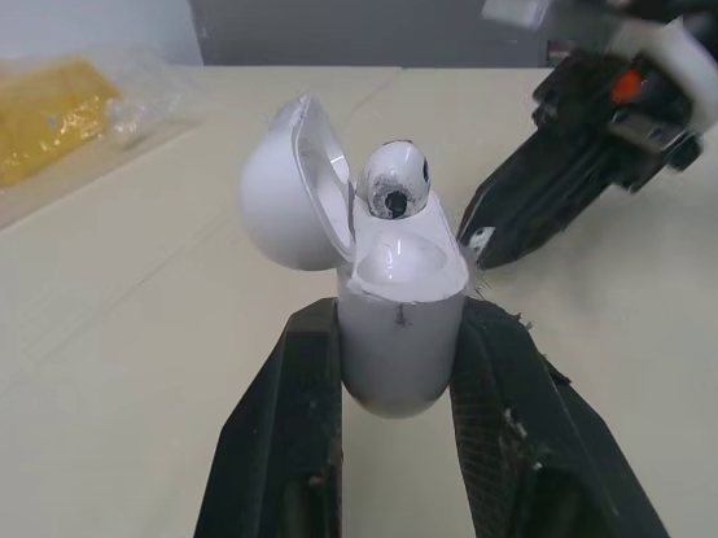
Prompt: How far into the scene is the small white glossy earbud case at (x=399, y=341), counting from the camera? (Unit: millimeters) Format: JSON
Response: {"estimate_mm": 77}

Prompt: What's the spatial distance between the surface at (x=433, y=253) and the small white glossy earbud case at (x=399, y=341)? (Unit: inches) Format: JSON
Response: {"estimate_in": 0.6}

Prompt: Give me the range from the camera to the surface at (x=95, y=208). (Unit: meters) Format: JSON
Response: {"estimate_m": 0.385}

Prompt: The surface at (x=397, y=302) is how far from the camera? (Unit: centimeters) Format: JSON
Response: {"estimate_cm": 7.3}

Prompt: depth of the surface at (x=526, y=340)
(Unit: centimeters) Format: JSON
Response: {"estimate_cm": 7.6}

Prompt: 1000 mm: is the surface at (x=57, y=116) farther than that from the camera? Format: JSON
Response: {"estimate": false}

